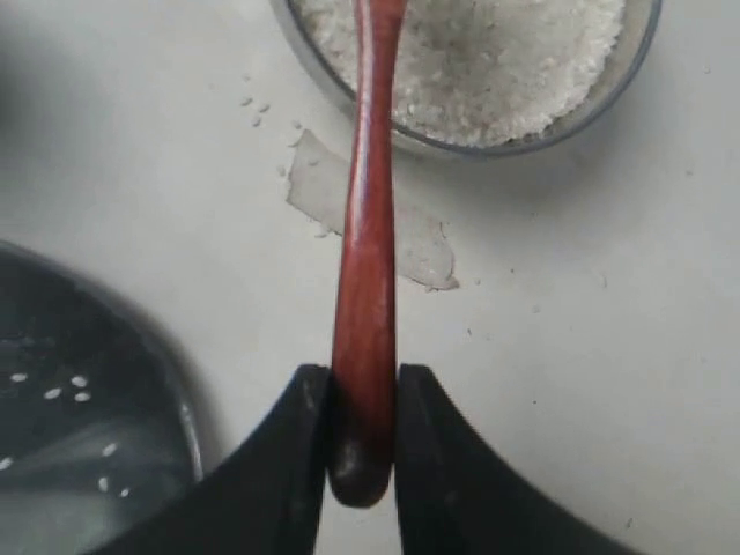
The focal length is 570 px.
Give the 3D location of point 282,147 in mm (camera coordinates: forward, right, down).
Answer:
(227, -34, -42)

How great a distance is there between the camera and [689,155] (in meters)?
0.28

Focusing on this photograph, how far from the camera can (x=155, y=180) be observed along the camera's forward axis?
0.701ft

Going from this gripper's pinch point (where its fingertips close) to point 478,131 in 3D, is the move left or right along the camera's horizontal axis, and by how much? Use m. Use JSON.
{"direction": "right", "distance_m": 0.037}

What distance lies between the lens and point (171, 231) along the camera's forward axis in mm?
216

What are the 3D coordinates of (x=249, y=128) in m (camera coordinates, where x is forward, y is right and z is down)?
(0.223, -0.046, -0.049)

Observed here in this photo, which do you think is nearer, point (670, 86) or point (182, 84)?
point (182, 84)

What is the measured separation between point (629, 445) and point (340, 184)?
0.19m

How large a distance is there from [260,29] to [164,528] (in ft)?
0.65

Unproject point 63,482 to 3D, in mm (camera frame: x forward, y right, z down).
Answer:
(206, -109, 82)

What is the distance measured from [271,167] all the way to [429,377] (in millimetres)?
139

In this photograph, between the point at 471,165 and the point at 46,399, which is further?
the point at 471,165

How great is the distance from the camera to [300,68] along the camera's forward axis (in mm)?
227

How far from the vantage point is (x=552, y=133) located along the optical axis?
0.19 meters

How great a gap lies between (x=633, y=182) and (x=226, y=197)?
7.49 inches

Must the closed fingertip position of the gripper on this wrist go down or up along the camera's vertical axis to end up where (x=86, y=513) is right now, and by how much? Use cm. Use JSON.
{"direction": "down", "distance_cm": 6.2}

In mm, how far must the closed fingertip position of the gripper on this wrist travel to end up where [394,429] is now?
12

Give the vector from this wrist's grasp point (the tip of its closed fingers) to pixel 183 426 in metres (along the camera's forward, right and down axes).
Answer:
(0.089, -0.067, 0.031)

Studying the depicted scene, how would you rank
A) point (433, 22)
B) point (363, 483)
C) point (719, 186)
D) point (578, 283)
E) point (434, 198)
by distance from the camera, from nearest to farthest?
1. point (363, 483)
2. point (433, 22)
3. point (434, 198)
4. point (578, 283)
5. point (719, 186)

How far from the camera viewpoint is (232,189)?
0.728ft

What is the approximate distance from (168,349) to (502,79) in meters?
0.15

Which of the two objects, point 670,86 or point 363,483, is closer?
point 363,483

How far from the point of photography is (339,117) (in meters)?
0.23

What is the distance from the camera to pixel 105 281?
0.686ft

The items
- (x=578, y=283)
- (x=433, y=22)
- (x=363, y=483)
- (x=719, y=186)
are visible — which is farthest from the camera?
(x=719, y=186)

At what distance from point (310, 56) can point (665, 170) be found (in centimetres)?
19.9

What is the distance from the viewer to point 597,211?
0.885ft
